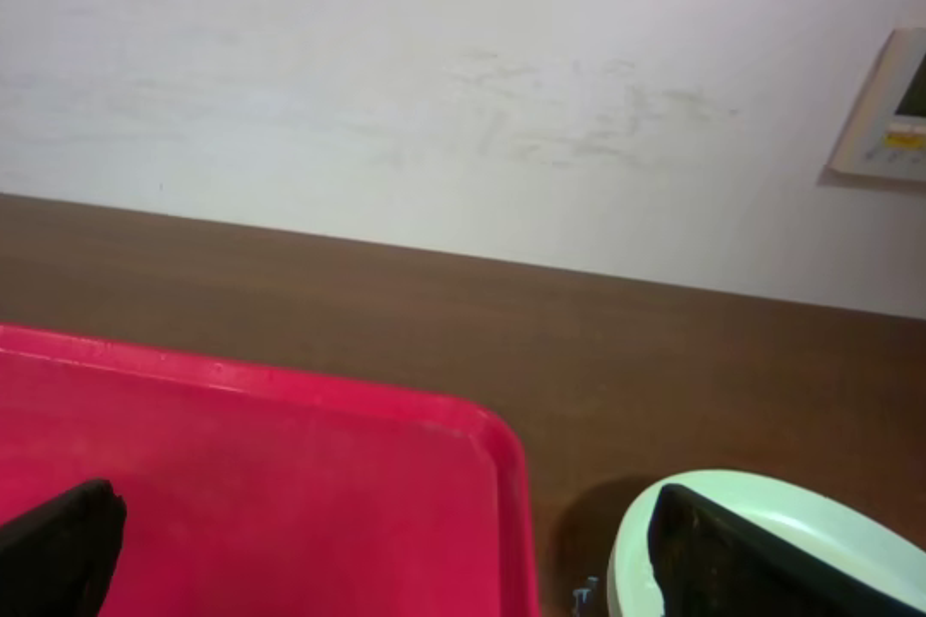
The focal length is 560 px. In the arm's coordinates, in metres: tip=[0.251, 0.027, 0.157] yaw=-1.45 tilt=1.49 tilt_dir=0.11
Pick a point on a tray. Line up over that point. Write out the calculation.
Tray: pixel (324, 491)
Going straight down, the gripper lands: below the picture
Offset right in the picture ≈ -0.020 m
Offset up in the picture ≈ 0.158 m
Picture right, in the arm's axes = (cos(yaw), sin(yaw)) = (cos(-1.45), sin(-1.45)) = (0.121, -0.993)
Picture up, in the arm's axes = (-sin(yaw), cos(yaw)) = (0.993, 0.121)
Move = offset right × picture right + offset up × picture up = -0.020 × (0.121, -0.993) + 0.158 × (0.993, 0.121) = (0.154, 0.039) m
Target = tip + move = (0.251, 0.027) + (0.154, 0.039) = (0.405, 0.066) m
Length of the move = √(0.154² + 0.039²) = 0.159 m
Lined up already (within 0.02 m)? 0.159 ≥ 0.02, so no
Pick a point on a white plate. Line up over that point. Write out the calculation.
White plate: pixel (793, 513)
Going straight down, the gripper lands: below the picture
Offset right in the picture ≈ 0.224 m
Offset up in the picture ≈ 0.134 m
Picture right, in the arm's axes = (cos(yaw), sin(yaw)) = (cos(-1.45), sin(-1.45)) = (0.121, -0.993)
Picture up, in the arm's axes = (-sin(yaw), cos(yaw)) = (0.993, 0.121)
Move = offset right × picture right + offset up × picture up = 0.224 × (0.121, -0.993) + 0.134 × (0.993, 0.121) = (0.160, -0.206) m
Target = tip + move = (0.251, 0.027) + (0.160, -0.206) = (0.411, -0.179) m
Length of the move = √(0.160² + (-0.206)²) = 0.261 m
Lined up already (within 0.02 m)? 0.261 ≥ 0.02, so no
